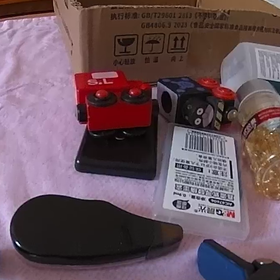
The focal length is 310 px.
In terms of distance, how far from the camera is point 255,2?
1.200ft

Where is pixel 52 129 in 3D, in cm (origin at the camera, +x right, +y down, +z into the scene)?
(-6.4, -0.8, 22.1)

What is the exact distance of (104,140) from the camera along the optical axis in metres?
0.203

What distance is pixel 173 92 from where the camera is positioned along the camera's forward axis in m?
0.222

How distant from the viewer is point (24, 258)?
5.20 inches

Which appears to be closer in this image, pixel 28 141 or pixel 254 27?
pixel 28 141

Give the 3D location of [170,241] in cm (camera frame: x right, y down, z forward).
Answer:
(1.6, 4.9, 14.6)

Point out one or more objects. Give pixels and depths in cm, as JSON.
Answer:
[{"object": "barcode label", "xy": [204, 177], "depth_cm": 18.3}, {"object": "open brown cardboard box", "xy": [180, 20], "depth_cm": 24.8}, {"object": "red wooden toy train", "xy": [113, 103], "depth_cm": 18.8}, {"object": "black slab", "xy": [118, 158], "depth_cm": 19.0}, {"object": "glossy black teardrop-shaped case", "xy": [85, 228], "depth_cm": 14.3}]

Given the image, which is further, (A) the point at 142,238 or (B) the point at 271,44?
(B) the point at 271,44

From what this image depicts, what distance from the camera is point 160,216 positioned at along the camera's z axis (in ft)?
0.532

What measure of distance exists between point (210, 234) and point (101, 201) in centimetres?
6.2

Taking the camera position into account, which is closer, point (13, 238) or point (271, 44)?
point (13, 238)

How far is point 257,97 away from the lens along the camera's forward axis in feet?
0.695

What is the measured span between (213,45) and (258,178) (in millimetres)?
144

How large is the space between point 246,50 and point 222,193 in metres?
0.130

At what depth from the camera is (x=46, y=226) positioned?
5.55 inches

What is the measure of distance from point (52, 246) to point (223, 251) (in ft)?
0.255

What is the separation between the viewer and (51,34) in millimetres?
375
